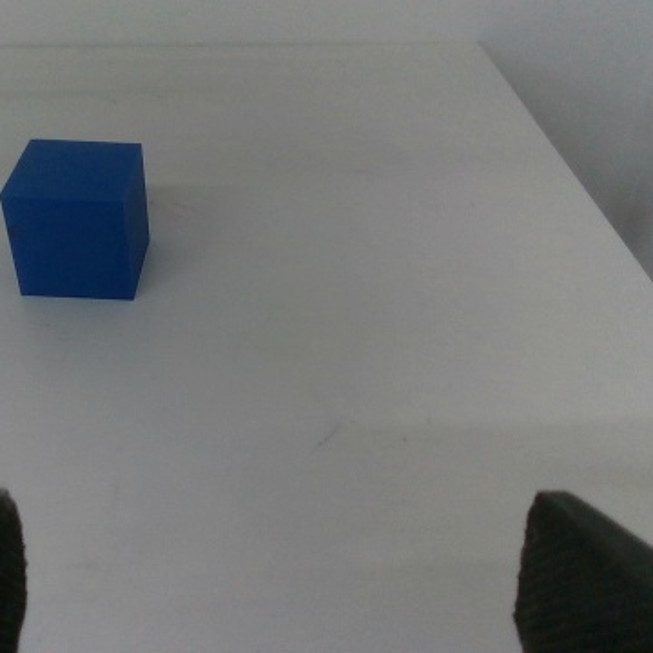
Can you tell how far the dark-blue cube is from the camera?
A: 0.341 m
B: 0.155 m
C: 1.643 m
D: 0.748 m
A
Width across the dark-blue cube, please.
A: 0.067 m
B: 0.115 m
A
